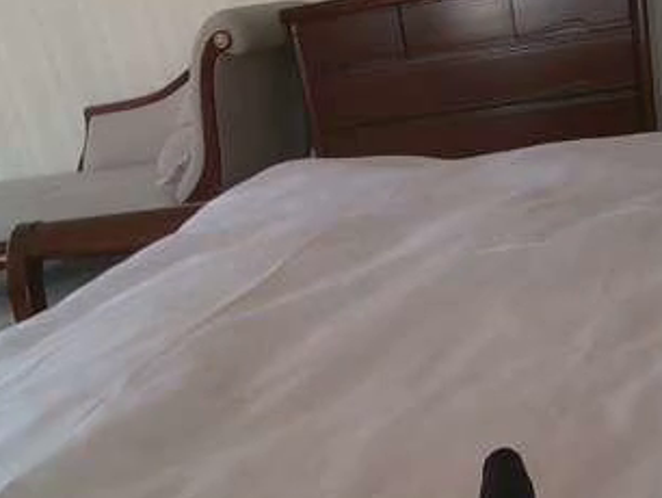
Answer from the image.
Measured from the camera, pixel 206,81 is 2.79 m away.
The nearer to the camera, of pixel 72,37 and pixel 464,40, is pixel 464,40.
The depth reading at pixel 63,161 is 4.00 m.
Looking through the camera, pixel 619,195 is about 0.85 m away.
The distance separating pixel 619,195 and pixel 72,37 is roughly 3.31 m.
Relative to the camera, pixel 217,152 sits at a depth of 2.87 m.
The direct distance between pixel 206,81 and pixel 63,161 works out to 1.45 m.
